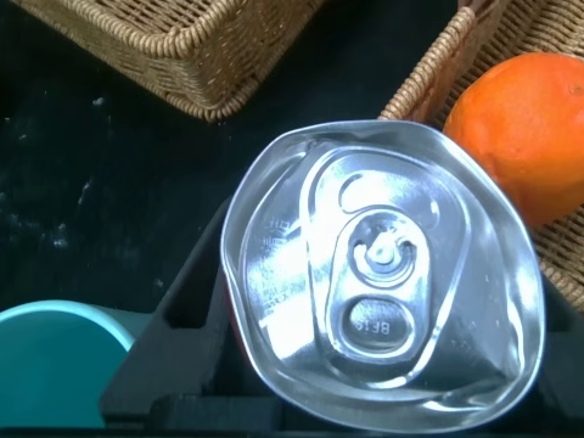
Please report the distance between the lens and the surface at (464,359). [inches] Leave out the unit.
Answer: 2.9
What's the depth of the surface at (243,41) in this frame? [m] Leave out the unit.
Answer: 0.209
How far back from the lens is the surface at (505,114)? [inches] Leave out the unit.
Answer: 5.6
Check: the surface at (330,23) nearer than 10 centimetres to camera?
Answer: no
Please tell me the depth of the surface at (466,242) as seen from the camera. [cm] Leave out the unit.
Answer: 8.0
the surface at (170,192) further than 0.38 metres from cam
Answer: no
